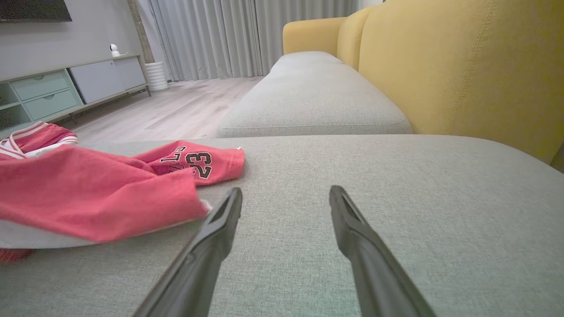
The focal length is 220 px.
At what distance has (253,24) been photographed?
316.8 centimetres

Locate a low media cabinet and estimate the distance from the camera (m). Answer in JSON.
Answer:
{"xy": [101, 79], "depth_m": 2.057}

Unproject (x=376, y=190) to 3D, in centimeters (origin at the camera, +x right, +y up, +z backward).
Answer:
(10.6, -1.6, -24.5)

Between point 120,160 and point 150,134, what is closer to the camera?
point 120,160

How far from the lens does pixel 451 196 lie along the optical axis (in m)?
0.231

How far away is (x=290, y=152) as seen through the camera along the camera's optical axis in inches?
13.44

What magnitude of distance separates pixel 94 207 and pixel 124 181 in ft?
0.117

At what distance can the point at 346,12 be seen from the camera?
9.813 feet

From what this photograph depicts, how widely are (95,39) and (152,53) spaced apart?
0.741m

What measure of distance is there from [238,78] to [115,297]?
3734mm

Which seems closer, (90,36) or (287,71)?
(287,71)

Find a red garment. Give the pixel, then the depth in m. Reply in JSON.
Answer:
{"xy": [88, 193], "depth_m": 0.211}

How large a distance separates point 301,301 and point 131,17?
3986 millimetres

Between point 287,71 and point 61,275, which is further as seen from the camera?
point 287,71

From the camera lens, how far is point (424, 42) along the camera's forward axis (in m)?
0.570

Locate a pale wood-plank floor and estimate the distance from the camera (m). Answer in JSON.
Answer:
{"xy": [176, 109], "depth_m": 2.112}

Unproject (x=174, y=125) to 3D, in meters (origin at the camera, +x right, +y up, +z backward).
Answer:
(-0.857, 0.404, -1.712)

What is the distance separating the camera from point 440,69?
1.653 feet

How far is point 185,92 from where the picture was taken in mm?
2821

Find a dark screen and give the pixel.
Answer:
[35,9]

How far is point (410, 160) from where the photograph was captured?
302 mm
